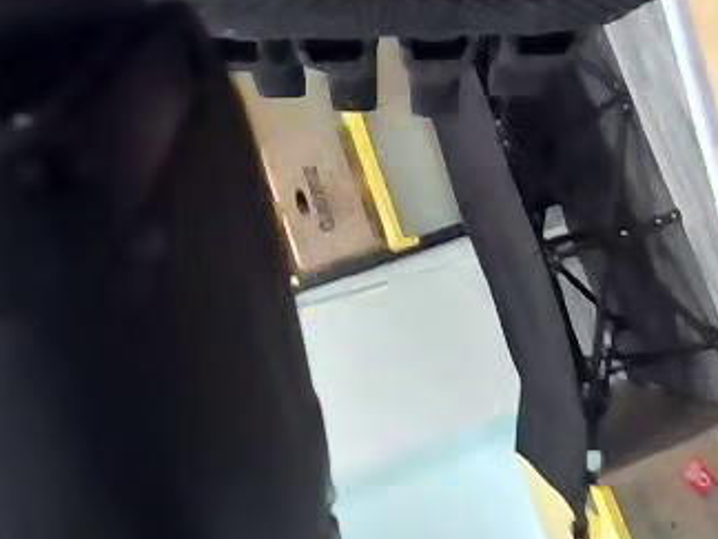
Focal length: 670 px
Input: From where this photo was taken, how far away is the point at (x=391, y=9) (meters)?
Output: 0.07 m
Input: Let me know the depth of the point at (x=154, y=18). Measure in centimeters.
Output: 6 cm
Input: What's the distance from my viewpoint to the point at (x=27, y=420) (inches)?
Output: 2 in
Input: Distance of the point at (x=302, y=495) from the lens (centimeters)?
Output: 8 cm
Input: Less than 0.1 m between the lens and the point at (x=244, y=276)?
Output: Yes
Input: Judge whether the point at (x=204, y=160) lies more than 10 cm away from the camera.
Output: No
